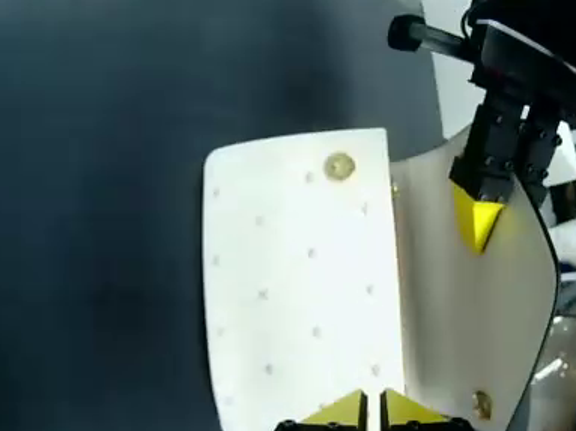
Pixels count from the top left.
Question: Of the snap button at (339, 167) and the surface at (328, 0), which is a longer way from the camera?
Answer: The surface at (328, 0)

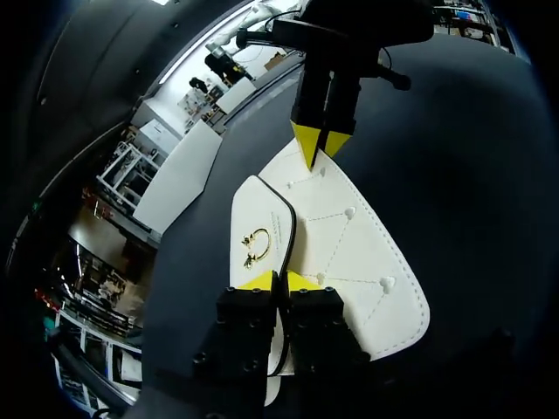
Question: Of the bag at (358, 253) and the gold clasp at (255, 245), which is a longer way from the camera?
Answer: The gold clasp

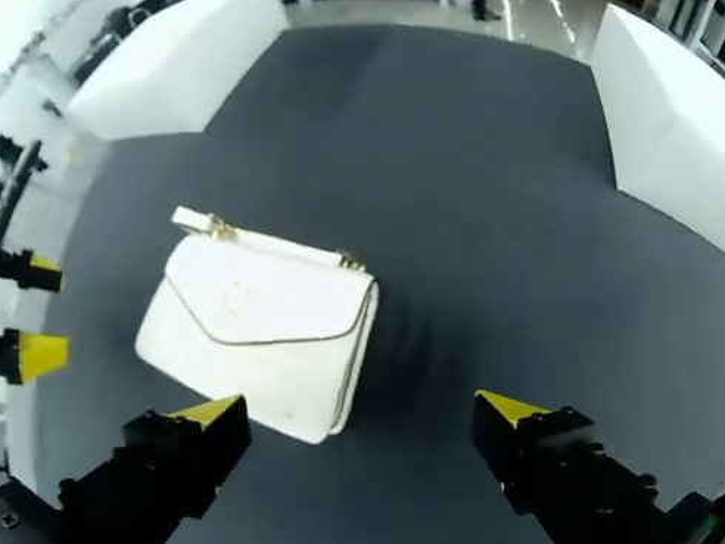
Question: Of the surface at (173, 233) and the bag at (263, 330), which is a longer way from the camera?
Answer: The surface at (173, 233)

